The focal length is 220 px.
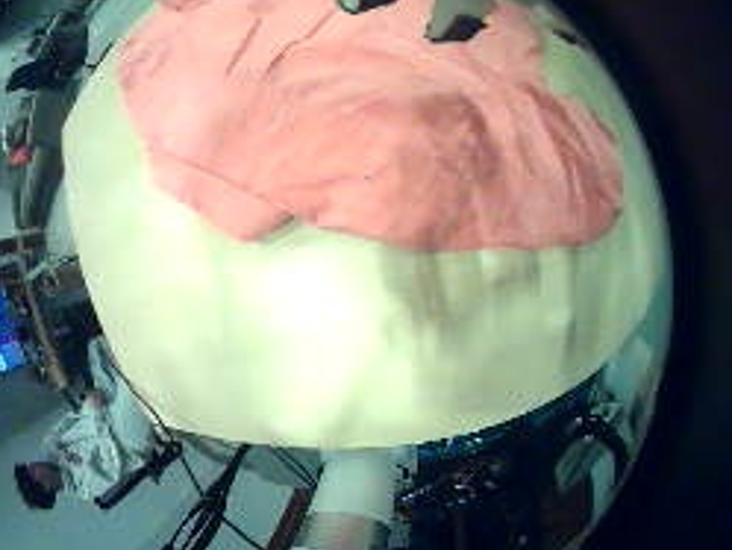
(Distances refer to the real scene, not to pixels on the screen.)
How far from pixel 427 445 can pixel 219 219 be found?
0.37 meters

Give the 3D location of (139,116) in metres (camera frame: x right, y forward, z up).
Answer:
(-0.235, 0.127, 0.202)

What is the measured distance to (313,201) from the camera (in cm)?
14.8

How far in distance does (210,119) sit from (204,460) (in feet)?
8.10

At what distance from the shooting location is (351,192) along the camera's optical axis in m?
0.15

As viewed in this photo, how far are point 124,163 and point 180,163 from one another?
0.15 metres

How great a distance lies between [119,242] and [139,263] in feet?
0.20

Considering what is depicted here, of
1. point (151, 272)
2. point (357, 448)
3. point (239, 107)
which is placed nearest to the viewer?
point (239, 107)

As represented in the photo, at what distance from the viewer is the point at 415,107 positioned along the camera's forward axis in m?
0.14

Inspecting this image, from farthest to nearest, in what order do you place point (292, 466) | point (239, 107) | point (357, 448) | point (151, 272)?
1. point (292, 466)
2. point (357, 448)
3. point (151, 272)
4. point (239, 107)

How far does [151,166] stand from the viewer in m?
0.14

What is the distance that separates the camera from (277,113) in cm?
13.6

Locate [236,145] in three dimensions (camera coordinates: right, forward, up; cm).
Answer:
(-9.3, 13.9, 10.7)

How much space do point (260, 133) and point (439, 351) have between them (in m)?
0.23

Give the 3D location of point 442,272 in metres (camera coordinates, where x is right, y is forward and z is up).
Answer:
(0.059, 0.176, 0.003)

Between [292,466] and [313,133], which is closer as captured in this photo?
[313,133]

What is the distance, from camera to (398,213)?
15.4 centimetres

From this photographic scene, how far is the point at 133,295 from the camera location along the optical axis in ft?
0.61

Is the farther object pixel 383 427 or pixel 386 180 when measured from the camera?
pixel 383 427

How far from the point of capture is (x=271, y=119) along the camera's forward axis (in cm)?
13.7

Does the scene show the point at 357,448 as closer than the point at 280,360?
No

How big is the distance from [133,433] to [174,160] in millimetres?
1201

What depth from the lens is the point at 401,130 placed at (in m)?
0.15
